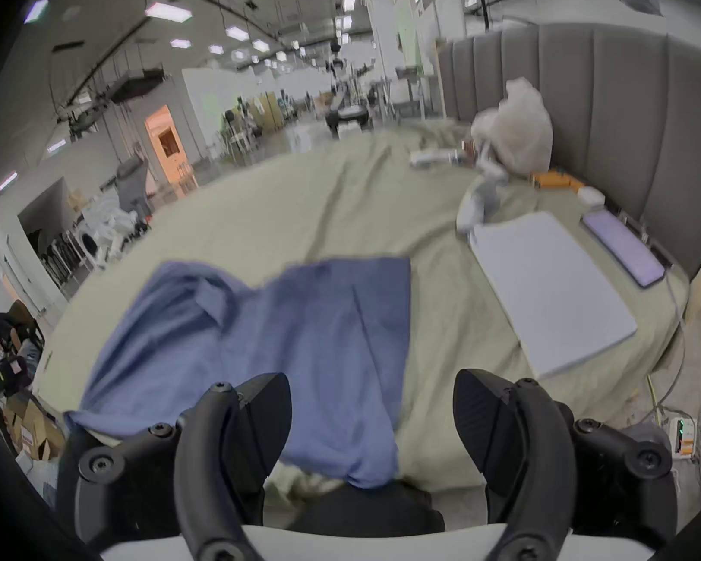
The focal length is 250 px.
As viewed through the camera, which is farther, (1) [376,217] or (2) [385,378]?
(1) [376,217]

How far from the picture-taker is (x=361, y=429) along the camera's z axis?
17.5 cm

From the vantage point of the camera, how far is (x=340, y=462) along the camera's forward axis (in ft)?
0.488

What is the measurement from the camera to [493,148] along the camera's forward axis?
0.411 meters

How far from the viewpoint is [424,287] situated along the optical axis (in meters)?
0.270

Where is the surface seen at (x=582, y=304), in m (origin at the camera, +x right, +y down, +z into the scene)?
(0.242, 0.030, 0.178)

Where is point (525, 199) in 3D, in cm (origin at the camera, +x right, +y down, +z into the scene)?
(30.2, -13.8, 33.5)

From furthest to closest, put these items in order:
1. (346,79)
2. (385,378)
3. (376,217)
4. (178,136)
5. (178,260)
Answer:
(178,136) → (346,79) → (178,260) → (376,217) → (385,378)

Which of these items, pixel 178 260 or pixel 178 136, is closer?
pixel 178 260

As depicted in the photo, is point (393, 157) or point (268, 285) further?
point (393, 157)

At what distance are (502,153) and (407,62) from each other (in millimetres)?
3920

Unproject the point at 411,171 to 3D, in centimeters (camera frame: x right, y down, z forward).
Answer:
(13.4, -24.5, 50.3)

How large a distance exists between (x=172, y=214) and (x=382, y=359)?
110.6cm

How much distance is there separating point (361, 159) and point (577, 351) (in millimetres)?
665

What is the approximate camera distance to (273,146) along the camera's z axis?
4.269 m

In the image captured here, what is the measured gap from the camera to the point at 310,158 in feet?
2.654

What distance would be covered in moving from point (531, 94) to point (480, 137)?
0.543 ft

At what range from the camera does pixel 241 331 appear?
29.4 cm

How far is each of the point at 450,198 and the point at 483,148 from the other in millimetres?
193

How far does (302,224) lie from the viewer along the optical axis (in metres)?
0.447

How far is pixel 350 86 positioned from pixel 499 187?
397.8cm

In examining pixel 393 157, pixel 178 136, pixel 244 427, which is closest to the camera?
pixel 244 427

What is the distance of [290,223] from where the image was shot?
1.518ft
